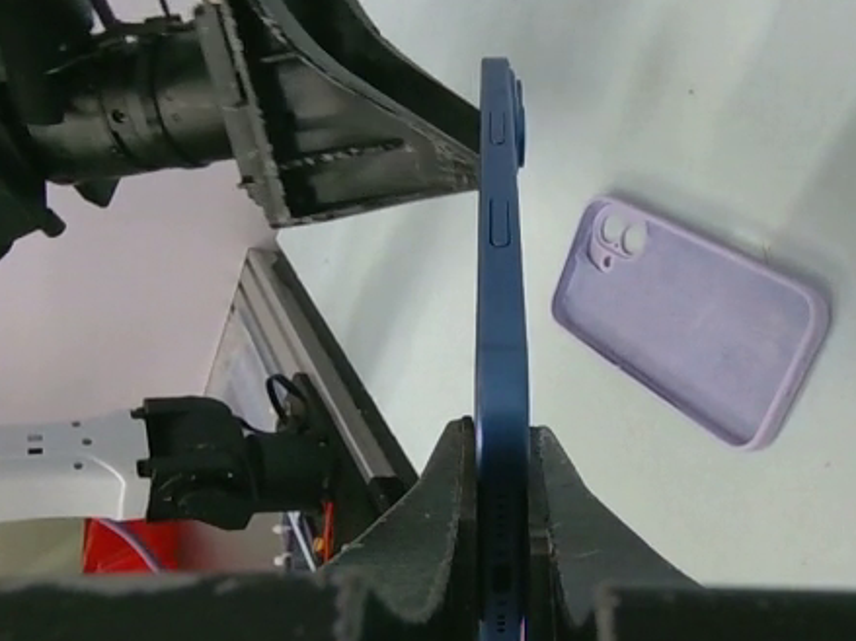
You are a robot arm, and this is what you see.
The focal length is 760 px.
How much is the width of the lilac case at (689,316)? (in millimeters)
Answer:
77 mm
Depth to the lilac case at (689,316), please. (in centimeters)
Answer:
36 cm
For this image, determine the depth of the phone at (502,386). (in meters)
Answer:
0.12 m
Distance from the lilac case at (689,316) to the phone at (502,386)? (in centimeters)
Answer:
25 cm
